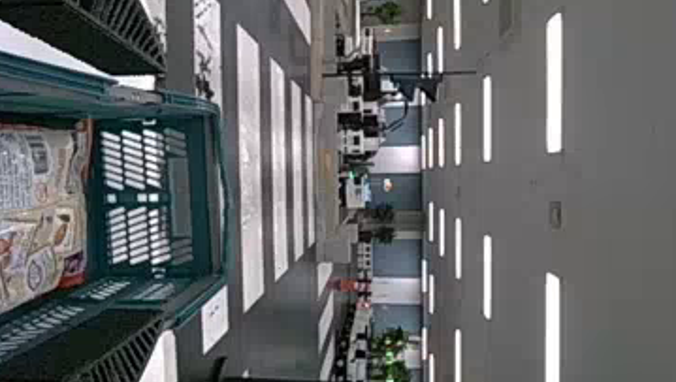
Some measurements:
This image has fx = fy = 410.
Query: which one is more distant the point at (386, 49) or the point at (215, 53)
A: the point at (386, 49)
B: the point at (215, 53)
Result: A
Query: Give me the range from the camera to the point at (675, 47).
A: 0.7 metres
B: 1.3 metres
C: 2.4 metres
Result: C
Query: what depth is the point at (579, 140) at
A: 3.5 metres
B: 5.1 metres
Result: A
